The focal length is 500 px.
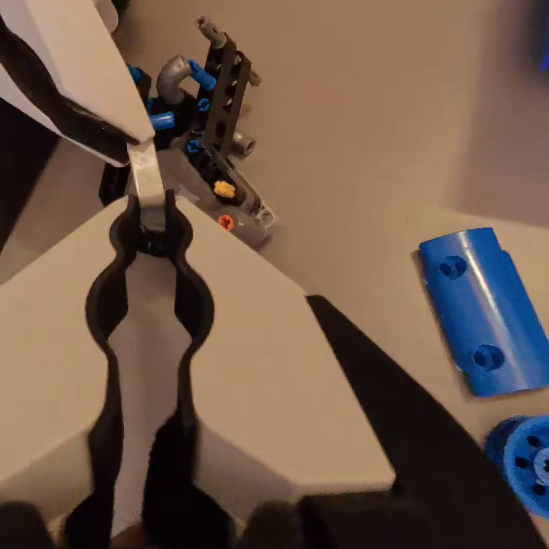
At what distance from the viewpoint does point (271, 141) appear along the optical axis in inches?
9.00

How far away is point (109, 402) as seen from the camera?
0.232 ft

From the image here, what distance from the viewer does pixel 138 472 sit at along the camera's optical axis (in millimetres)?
195

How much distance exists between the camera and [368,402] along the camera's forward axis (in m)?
0.08

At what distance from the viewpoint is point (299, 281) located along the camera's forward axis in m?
0.21

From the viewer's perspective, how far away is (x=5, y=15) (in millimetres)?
122

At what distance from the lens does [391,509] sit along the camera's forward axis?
0.07 meters

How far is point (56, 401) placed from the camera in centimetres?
6.9

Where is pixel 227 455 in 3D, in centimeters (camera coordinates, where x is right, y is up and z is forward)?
(-0.8, -2.5, 7.0)

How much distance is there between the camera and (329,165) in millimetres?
224

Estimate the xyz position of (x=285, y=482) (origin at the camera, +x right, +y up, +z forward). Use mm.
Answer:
(0, -26, 67)
